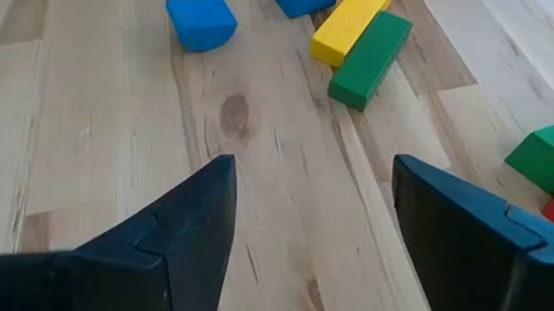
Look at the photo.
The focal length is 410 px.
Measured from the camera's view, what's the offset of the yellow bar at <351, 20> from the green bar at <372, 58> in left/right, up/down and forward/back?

left: 0.4 inches / up: 1.0 inches / forward: 0.7 inches

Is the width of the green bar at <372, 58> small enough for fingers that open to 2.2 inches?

yes

